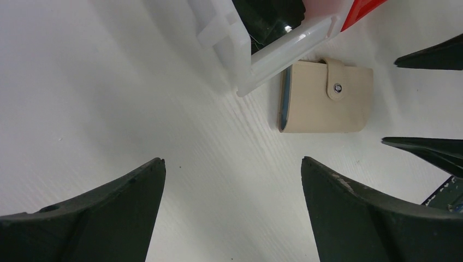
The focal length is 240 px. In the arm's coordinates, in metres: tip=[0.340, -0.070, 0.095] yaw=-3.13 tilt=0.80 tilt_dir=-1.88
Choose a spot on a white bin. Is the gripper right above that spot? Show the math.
White bin: pixel (222, 35)
Going straight down, the gripper lands at: (205, 139)
Offset right in the image ≈ 0.000 m
Offset up in the image ≈ 0.081 m
Image right, in the arm's axes = (cos(yaw), sin(yaw)) = (cos(-3.13), sin(-3.13)) = (-1.000, -0.012)
Image up, in the arm's axes = (-sin(yaw), cos(yaw)) = (0.012, -1.000)
Move = offset right × image right + offset up × image up = 0.000 × (-1.000, -0.012) + 0.081 × (0.012, -1.000) = (0.001, -0.081) m
New position = tip + move = (0.340, -0.070) + (0.001, -0.081) = (0.341, -0.151) m
Length of the move = √(0.001² + (-0.081)²) = 0.081 m
Lined up (within 0.02 m)? 0.081 ≥ 0.02, so no
